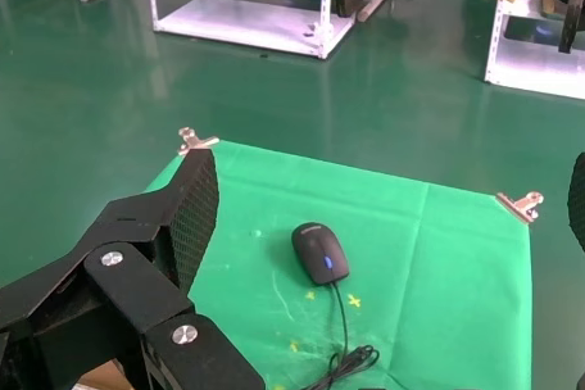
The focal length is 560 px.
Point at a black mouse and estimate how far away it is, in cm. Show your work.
Position in the image: (318, 248)
Edges: (305, 224), (334, 281)
Size in the image = √((334 - 305)² + (281 - 224)²) = 64 px
Real size ≈ 8.8 cm
Distance from the camera = focal length × real size / size in the image = 560 × 8.8 / 64 = 77.0 cm
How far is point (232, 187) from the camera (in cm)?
87.4
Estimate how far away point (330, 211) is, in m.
0.84
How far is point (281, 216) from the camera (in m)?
0.83
